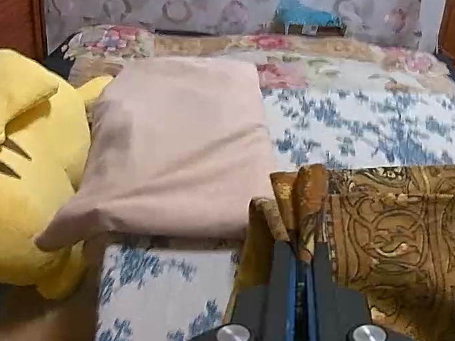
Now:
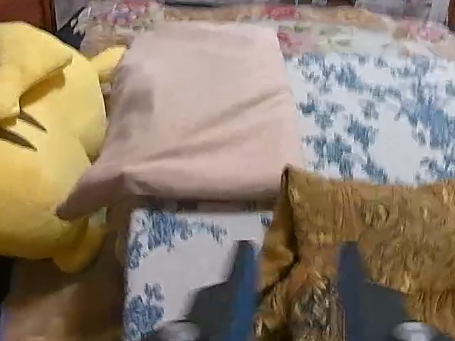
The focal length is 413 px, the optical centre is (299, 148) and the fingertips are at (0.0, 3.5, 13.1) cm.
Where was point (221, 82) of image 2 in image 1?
[198, 118]
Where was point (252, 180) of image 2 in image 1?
[223, 219]
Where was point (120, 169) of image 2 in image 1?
[95, 206]
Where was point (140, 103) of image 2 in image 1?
[118, 140]
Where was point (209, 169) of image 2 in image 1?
[181, 207]
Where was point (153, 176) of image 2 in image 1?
[127, 213]
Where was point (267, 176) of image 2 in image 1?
[238, 214]
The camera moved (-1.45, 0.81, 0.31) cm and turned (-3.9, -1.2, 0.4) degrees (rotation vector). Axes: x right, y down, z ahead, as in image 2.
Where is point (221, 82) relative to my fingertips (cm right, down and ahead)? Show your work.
Match in image 1: (198, 118)
Lens distortion: too large to triangulate
Depth ≈ 34.8 cm
Right of the camera ≈ -6.7 cm
Down from the camera ≈ -5.7 cm
From the fingertips = (right, down, depth) − fingertips = (-6.7, -5.7, 34.8) − (0.0, 3.5, 13.1) = (-6.7, -9.2, 21.7) cm
Would the fingertips close on that exact spot? no
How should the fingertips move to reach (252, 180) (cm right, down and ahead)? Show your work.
Match in image 1: (223, 219)
Lens distortion: too large to triangulate
Depth ≈ 27.3 cm
Right of the camera = (x − centre x) × depth ÷ focal length = (252 − 299) × 27.3 ÷ 413 = -3.1 cm
Down from the camera = (y − centre y) × depth ÷ focal length = (180 − 148) × 27.3 ÷ 413 = 2.1 cm
From the fingertips = (right, down, depth) − fingertips = (-3.1, 2.1, 27.3) − (0.0, 3.5, 13.1) = (-3.1, -1.4, 14.2) cm
Would the fingertips close on that exact spot? no
